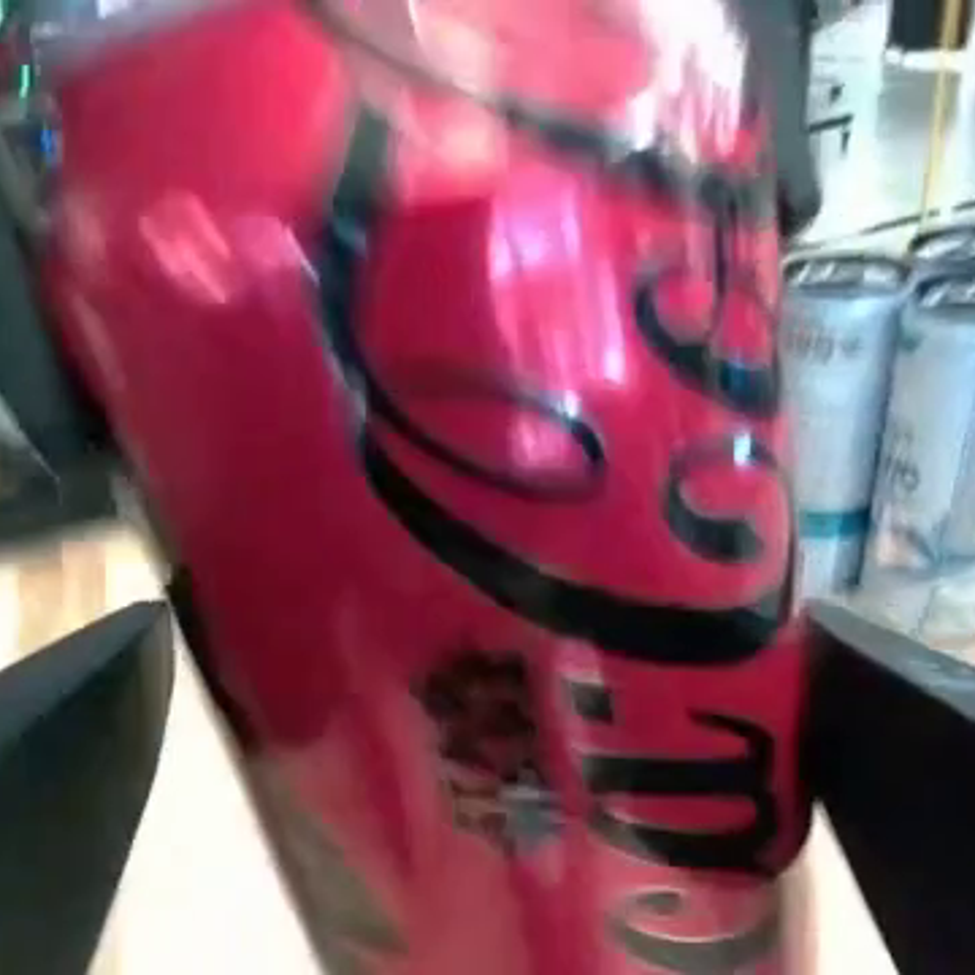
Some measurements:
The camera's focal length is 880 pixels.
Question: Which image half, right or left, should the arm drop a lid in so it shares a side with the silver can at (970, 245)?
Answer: right

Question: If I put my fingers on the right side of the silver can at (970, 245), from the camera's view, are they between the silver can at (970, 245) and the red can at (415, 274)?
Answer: no

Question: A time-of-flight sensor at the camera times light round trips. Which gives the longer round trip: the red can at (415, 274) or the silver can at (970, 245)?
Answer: the silver can

